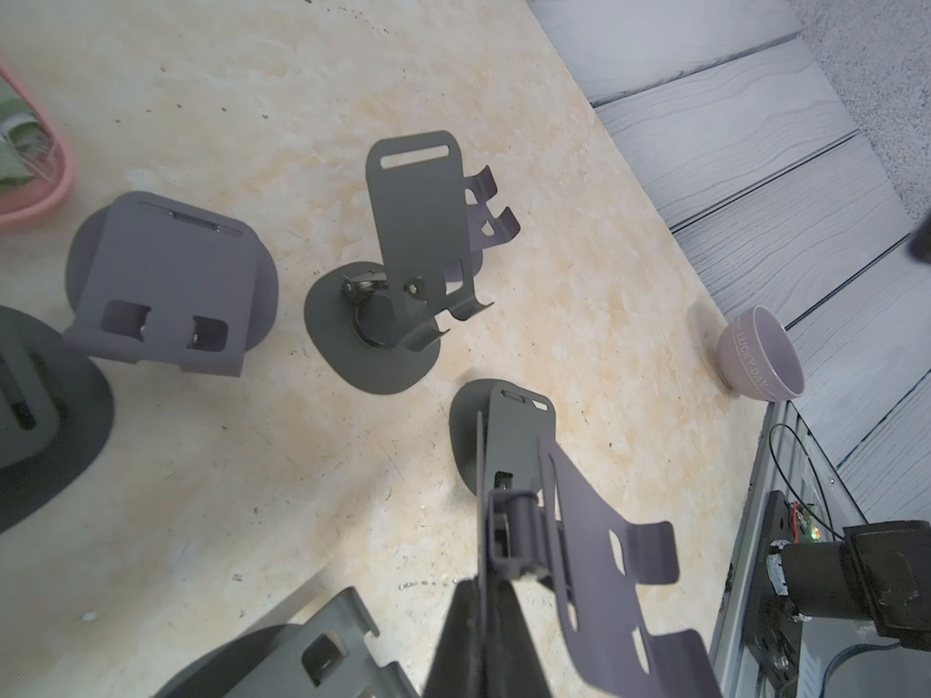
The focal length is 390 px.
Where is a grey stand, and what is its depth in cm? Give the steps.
Position in the image: (170, 277)
Edge pixels: (158, 360), (186, 205)
Size in the image = √((186 − 158)² + (360 − 205)²) = 158 px
Physical size ≈ 7.3 cm
Depth = focal length × physical size / size in the image = 390 × 7.3 / 158 = 18.0 cm
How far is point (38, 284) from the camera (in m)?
0.160
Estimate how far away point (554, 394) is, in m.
0.315
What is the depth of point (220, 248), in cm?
18.8
